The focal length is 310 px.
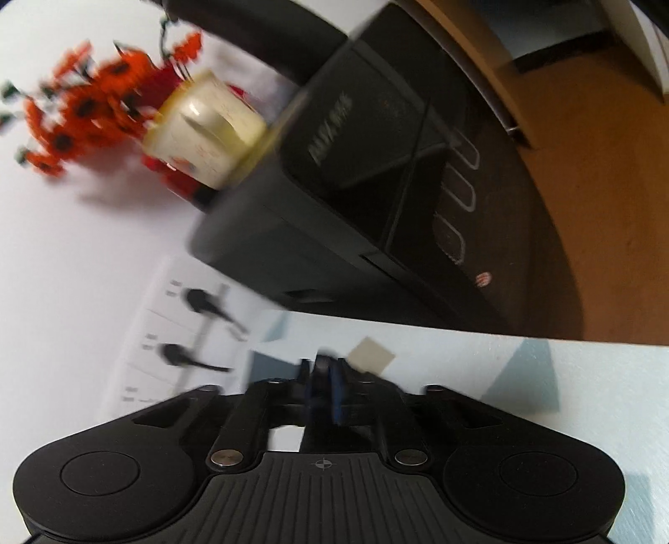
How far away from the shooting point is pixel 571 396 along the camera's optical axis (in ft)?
0.37

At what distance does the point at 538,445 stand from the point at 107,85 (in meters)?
0.42

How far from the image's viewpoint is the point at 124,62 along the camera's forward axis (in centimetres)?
23.1

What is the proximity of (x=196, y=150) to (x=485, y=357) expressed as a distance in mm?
257

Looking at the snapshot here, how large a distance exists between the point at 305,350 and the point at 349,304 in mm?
83

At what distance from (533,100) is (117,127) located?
1578mm

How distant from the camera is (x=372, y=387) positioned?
0.09m

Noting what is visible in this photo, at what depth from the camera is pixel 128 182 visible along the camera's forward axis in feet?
1.24

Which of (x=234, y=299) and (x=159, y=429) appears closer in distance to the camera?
(x=159, y=429)

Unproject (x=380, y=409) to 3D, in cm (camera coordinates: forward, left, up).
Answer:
(7.7, -1.6, -3.1)

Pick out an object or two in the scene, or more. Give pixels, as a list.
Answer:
- black box-shaped appliance (368, 184)

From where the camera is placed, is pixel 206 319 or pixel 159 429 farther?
pixel 206 319

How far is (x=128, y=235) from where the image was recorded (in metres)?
0.38

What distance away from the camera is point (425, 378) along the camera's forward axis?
0.648 feet

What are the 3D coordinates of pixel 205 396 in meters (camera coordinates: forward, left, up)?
(0.084, 0.033, -0.030)

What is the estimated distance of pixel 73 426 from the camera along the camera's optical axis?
31.9cm

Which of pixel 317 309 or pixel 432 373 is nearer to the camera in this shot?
pixel 432 373

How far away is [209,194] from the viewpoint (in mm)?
316
